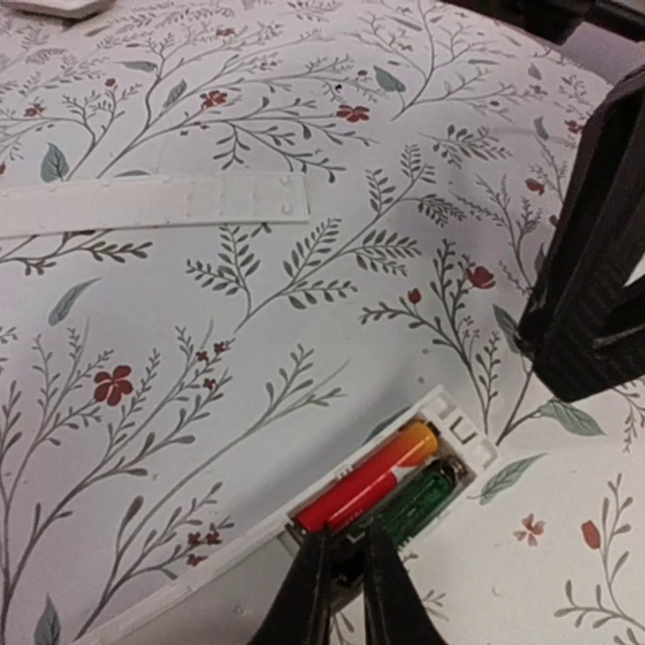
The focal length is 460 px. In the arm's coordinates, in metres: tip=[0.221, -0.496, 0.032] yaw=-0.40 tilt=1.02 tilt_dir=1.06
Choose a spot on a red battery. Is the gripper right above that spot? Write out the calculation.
Red battery: at (370, 483)
Going straight down, the gripper lands at: (344, 549)
Error right in the image: about 0.007 m
Error up in the image: about 0.017 m
Image right, in the arm's axes = (cos(yaw), sin(yaw)) = (cos(-0.40), sin(-0.40)) = (0.921, -0.389)
Image up, in the arm's axes = (-sin(yaw), cos(yaw)) = (0.389, 0.921)
Move = error right * image right + error up * image up = 0.007 * (0.921, -0.389) + 0.017 * (0.389, 0.921) = (0.013, 0.013) m
New position = tip + move = (0.221, -0.496) + (0.013, 0.013) = (0.234, -0.483) m
Length of the move = sqrt(0.013^2 + 0.013^2) = 0.018 m
Lined up (within 0.02 m)? 0.018 < 0.02, so yes
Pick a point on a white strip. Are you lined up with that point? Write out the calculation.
White strip: at (233, 198)
Going straight down, the gripper lands at: (344, 549)
Error right in the image: about -0.043 m
Error up in the image: about 0.130 m
Image right, in the arm's axes = (cos(yaw), sin(yaw)) = (cos(-0.40), sin(-0.40)) = (0.921, -0.389)
Image up, in the arm's axes = (-sin(yaw), cos(yaw)) = (0.389, 0.921)
Move = error right * image right + error up * image up = -0.043 * (0.921, -0.389) + 0.130 * (0.389, 0.921) = (0.011, 0.136) m
New position = tip + move = (0.221, -0.496) + (0.011, 0.136) = (0.232, -0.360) m
Length of the move = sqrt(0.011^2 + 0.136^2) = 0.136 m
Lined up (within 0.02 m)? 0.136 >= 0.02, so no
